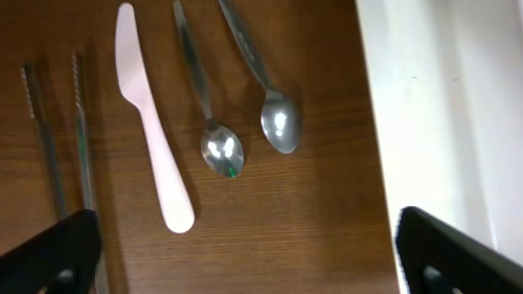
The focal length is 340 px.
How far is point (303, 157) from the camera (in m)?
0.242
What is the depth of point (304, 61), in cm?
24.7
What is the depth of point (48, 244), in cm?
7.3
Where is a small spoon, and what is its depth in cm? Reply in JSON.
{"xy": [221, 143], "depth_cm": 24.0}
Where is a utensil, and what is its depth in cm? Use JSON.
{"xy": [132, 75], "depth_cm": 25.2}
